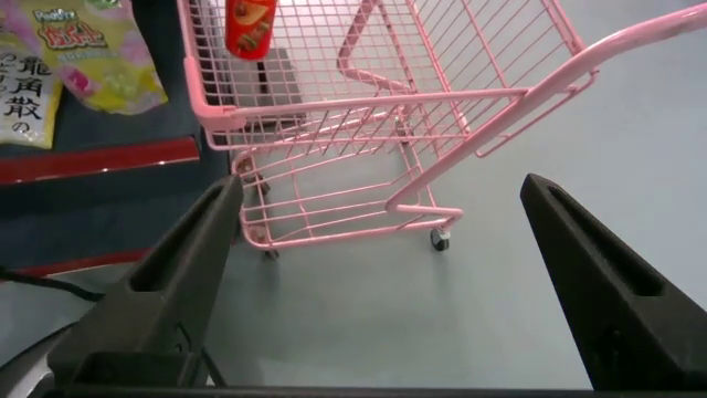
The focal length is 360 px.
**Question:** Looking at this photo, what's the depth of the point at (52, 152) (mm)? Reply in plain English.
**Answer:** Maybe 545 mm.

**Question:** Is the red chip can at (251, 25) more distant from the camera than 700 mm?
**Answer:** no

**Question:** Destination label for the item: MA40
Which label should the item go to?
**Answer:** MA40

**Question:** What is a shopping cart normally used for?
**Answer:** Carrying goods while shopping

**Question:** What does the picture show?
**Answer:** A robot gripper's two black fingers are open above a grey floor, near a pink wire shopping cart holding a red container, with snack packets on a dark surface to the left.

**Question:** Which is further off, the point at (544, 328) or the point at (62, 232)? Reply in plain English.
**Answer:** The point at (544, 328) is more distant.

